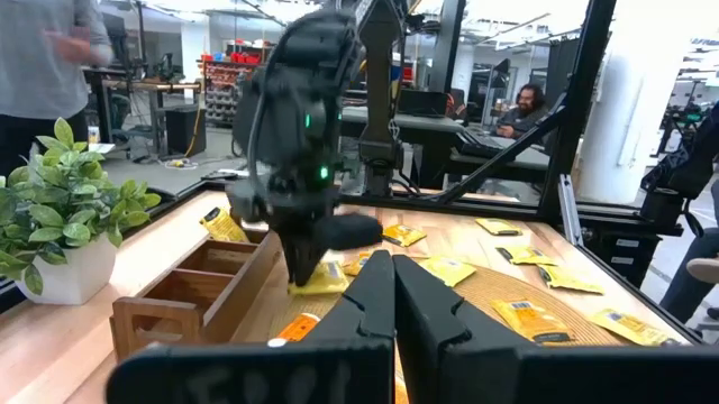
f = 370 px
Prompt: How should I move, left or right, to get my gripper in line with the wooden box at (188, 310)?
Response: Left.

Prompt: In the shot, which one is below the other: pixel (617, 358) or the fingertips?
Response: Pixel (617, 358).

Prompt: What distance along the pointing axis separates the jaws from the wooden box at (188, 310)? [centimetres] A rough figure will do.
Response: 15 centimetres.

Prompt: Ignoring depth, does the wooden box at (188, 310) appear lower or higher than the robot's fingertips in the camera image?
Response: Lower.

